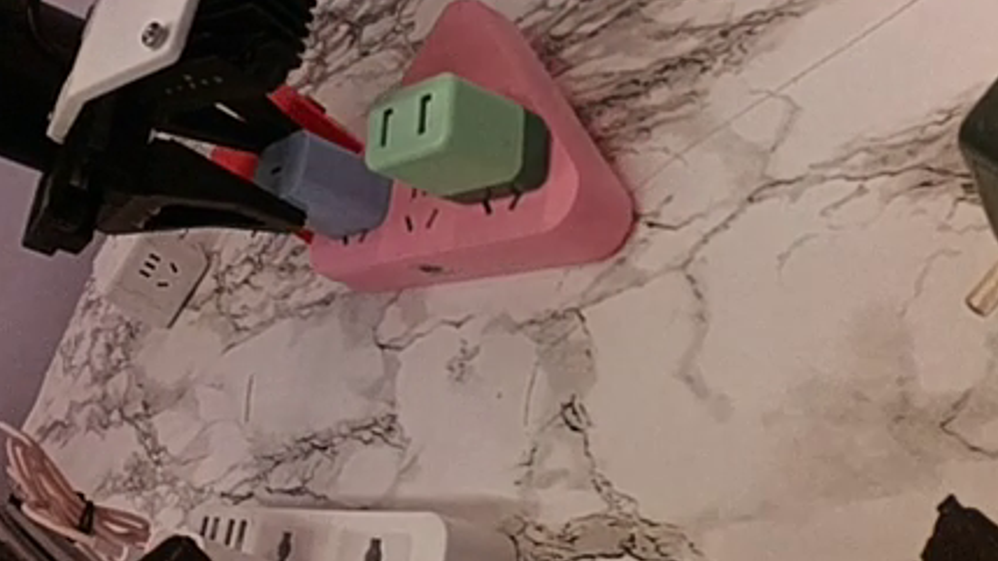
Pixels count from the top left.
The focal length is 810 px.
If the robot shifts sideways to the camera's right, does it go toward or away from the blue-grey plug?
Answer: away from
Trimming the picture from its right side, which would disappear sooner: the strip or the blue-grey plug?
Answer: the strip
